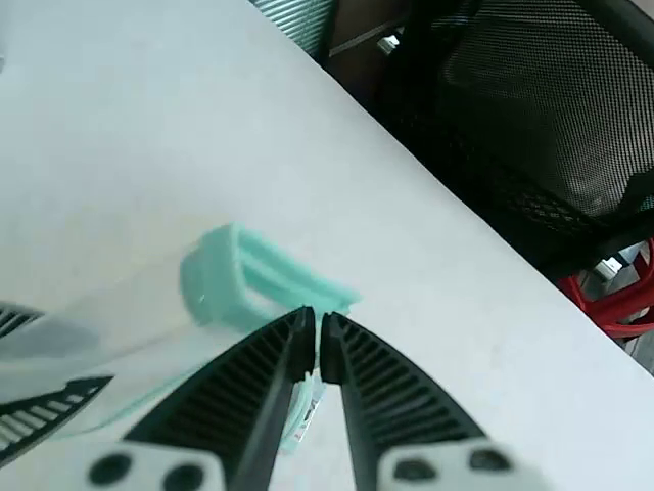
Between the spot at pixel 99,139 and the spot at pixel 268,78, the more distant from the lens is the spot at pixel 268,78.
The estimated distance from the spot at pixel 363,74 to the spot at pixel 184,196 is 115.5 cm.
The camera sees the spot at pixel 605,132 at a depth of 52.6 cm.
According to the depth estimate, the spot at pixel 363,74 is 143.8 cm from the camera.
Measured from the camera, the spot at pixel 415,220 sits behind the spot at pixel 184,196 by 7.1 cm.
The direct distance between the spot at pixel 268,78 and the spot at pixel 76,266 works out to 27.8 cm.
